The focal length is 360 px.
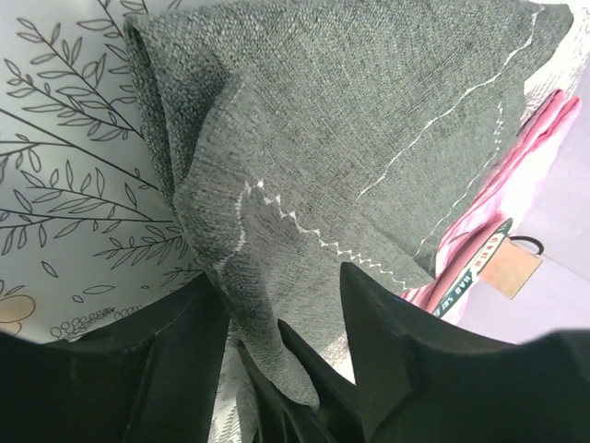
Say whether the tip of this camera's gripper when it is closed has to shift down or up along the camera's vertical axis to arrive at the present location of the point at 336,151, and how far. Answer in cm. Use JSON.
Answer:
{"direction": "up", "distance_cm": 4.8}

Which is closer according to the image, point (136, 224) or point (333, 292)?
point (136, 224)

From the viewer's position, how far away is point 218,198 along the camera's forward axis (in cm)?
9.9

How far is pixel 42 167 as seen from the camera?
82 mm

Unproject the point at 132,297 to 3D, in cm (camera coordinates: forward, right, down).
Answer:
(12.4, -5.3, 2.5)

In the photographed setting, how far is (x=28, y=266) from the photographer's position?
92 mm

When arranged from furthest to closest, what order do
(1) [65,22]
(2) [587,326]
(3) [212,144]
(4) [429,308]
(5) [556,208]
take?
(2) [587,326] > (5) [556,208] > (4) [429,308] > (3) [212,144] > (1) [65,22]

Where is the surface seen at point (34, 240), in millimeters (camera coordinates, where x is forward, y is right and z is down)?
(90, -64, 4)

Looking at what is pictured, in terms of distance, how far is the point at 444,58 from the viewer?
158mm

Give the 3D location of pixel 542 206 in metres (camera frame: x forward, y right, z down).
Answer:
(0.711, 0.507, -0.037)

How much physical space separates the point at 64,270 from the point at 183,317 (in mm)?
42

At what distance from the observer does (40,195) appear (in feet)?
0.28

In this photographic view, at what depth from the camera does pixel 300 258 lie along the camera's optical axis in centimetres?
17.1

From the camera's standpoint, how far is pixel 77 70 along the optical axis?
76mm

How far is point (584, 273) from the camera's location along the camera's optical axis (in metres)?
0.81

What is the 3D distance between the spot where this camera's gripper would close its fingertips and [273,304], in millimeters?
36

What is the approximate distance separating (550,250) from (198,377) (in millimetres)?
982

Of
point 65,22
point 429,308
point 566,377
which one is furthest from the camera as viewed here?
point 429,308

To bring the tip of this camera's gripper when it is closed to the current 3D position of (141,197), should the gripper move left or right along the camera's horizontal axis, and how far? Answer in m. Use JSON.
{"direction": "left", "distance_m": 0.041}

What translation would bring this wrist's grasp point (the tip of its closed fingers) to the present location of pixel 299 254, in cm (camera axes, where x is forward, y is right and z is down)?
(1.7, 0.7, -0.5)

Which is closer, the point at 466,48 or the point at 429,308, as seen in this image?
the point at 466,48

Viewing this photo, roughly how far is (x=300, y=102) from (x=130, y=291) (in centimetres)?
8.4

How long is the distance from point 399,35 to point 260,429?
0.19 meters

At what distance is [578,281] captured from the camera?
83.8cm

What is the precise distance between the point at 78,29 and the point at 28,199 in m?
0.04

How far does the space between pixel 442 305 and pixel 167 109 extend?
59.5 centimetres

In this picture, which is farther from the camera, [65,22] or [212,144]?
[212,144]
